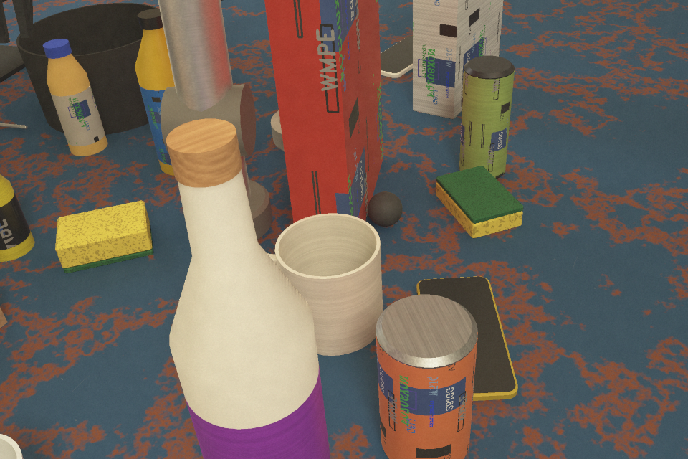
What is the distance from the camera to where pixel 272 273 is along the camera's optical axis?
340 mm

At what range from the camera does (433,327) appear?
445 millimetres

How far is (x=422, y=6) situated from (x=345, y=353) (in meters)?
0.469

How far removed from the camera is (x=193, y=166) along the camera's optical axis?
0.947ft

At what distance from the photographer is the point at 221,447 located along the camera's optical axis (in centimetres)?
37.1

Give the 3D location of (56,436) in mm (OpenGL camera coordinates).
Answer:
(-226, -163, -545)

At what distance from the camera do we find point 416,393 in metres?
0.440

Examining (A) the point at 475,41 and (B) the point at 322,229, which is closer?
(B) the point at 322,229

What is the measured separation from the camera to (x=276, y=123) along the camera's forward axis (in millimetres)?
888

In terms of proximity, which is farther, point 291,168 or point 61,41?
point 61,41

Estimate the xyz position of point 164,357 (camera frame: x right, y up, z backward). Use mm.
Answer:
(-157, -112, -606)

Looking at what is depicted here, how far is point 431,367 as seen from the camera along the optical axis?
0.424 meters

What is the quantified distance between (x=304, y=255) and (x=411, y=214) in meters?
0.171

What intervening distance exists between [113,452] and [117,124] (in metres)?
0.532

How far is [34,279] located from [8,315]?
2.05 inches

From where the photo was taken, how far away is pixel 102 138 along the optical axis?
90.7 cm

